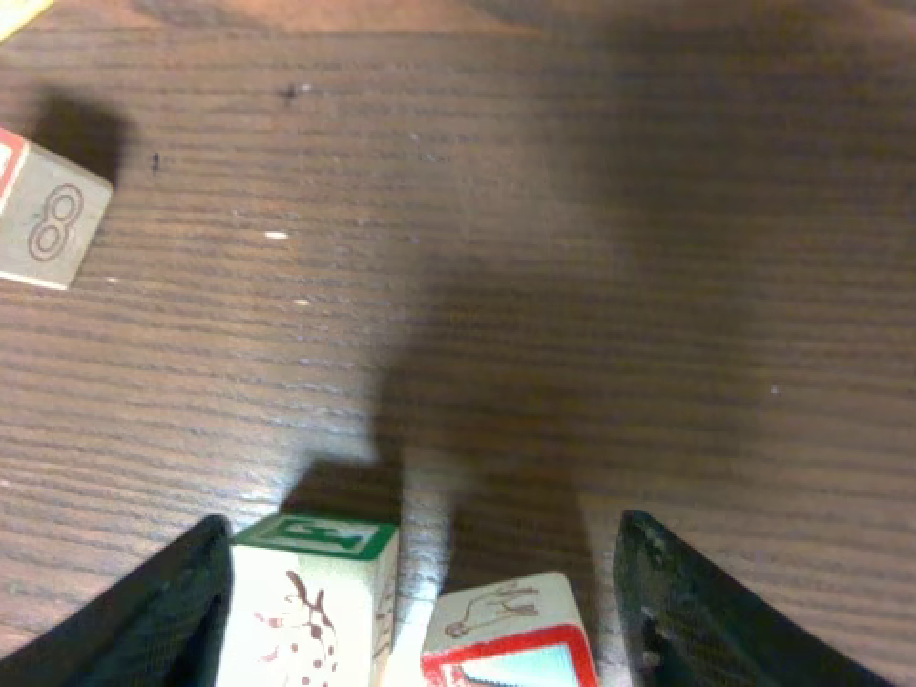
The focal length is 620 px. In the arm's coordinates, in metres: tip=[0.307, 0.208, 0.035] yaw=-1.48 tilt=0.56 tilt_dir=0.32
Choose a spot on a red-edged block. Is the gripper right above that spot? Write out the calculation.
Red-edged block: pixel (506, 632)
Where the gripper would land: (442, 519)
Error right in the image ≈ 0.014 m
Error up in the image ≈ -0.015 m
Image right, in the arm's axes = (cos(yaw), sin(yaw)) = (cos(-1.48), sin(-1.48)) = (0.091, -0.996)
Image up, in the arm's axes = (-sin(yaw), cos(yaw)) = (0.996, 0.091)
Move = error right * image right + error up * image up = 0.014 * (0.091, -0.996) + (-0.015) * (0.996, 0.091) = (-0.014, -0.015) m
Target = tip + move = (0.307, 0.208) + (-0.014, -0.015) = (0.293, 0.193) m
Distance to move = sqrt((-0.014)^2 + (-0.015)^2) = 0.021 m
Lined up (within 0.02 m)? 0.021 >= 0.02, so no
